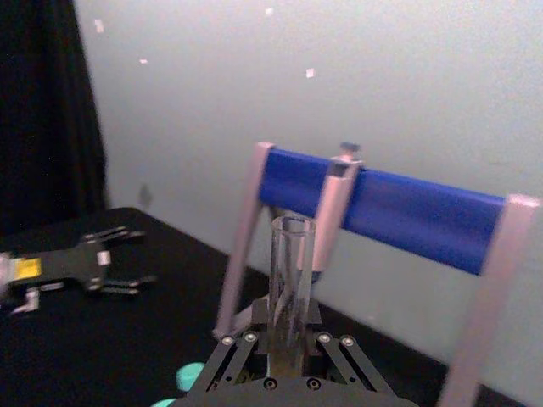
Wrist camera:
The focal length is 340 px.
Figure out whether the surface at (24, 126) or the surface at (406, 24) is nearer the camera. surface at (406, 24)
Estimate how far from the lens the surface at (365, 335) is. Answer in centimeters. Roughly is fine. Just the number. 50
Does the surface at (304, 90) or the surface at (433, 238) sit farther from the camera? surface at (304, 90)
Looking at this photo, what's the depth of the surface at (515, 305)? Answer in centimeters. Roughly is fine. Just the number. 38
